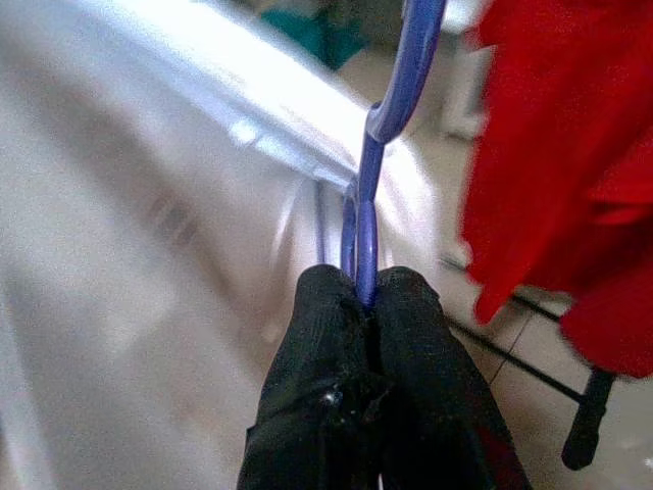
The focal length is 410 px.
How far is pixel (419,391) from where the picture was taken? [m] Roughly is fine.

around 0.06 m

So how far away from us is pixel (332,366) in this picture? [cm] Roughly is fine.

around 6 cm

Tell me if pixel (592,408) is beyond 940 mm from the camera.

no

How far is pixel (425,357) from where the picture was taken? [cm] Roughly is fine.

around 6 cm

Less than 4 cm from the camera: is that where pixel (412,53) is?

no

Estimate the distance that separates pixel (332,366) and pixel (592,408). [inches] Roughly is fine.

around 34 in

